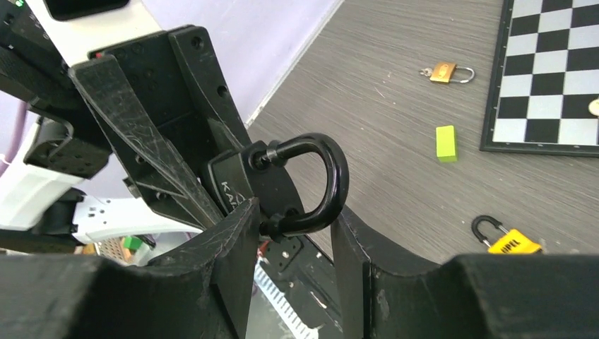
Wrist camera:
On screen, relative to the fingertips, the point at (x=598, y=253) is lower.
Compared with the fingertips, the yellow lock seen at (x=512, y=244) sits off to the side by 260 mm right.
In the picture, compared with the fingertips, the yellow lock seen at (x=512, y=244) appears lower.
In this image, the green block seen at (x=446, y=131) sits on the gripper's right.
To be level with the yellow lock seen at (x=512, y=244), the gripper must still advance 83 mm.
